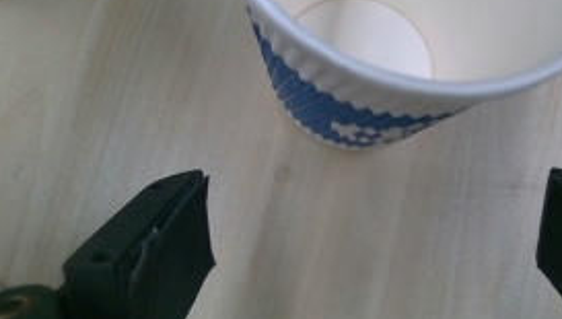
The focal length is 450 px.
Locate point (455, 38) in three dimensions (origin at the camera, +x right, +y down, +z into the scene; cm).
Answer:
(5.6, -3.9, 13.8)

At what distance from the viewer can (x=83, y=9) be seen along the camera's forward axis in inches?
6.49

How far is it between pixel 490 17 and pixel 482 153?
0.055m

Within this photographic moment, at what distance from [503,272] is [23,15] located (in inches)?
7.41

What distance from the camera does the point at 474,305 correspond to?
14.3cm

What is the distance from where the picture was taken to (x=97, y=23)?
6.44 inches

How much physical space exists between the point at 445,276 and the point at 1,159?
0.495 ft

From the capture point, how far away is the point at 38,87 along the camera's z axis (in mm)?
159

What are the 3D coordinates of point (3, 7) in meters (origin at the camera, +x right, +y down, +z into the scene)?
(-0.095, -0.052, 0.165)

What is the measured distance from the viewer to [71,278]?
6.5cm

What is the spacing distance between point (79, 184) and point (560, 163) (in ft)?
0.553

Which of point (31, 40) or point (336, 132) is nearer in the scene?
point (336, 132)

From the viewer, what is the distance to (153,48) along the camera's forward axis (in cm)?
16.2

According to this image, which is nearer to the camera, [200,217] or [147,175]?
[200,217]

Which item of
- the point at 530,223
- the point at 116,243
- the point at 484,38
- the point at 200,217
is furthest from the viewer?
the point at 530,223

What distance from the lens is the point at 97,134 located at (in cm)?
15.5

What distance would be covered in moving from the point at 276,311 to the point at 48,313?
3.57 inches

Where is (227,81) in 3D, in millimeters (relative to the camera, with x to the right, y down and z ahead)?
(-18, -27, 159)

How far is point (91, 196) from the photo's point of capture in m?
0.151

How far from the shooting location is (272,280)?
0.476 ft

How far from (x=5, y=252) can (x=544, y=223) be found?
15.3 cm

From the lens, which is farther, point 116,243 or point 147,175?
point 147,175

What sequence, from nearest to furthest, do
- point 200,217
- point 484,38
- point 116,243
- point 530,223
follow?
point 116,243 → point 200,217 → point 484,38 → point 530,223
